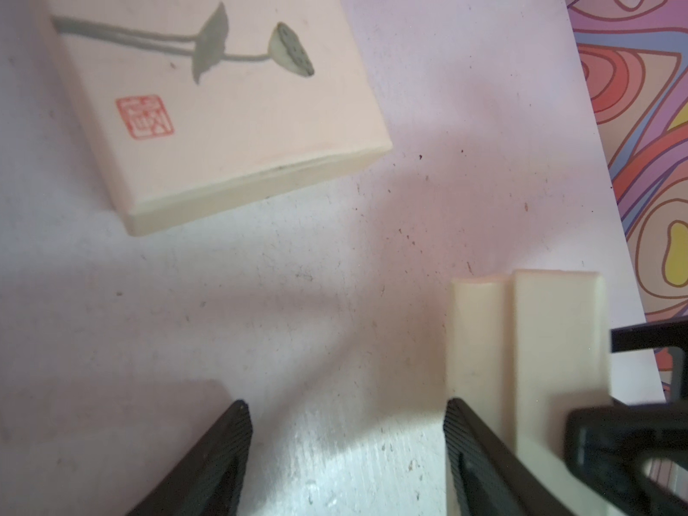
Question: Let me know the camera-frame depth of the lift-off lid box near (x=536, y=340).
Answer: Approx. 85 mm.

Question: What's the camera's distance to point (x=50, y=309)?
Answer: Approx. 78 mm.

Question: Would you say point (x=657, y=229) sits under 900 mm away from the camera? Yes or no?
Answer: Yes.

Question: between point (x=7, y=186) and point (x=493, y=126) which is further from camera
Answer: Point (x=493, y=126).

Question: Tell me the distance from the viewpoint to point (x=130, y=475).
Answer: Approx. 83 mm.

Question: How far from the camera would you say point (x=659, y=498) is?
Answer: Approx. 71 mm.

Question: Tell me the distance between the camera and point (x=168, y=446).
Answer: Approx. 88 mm.

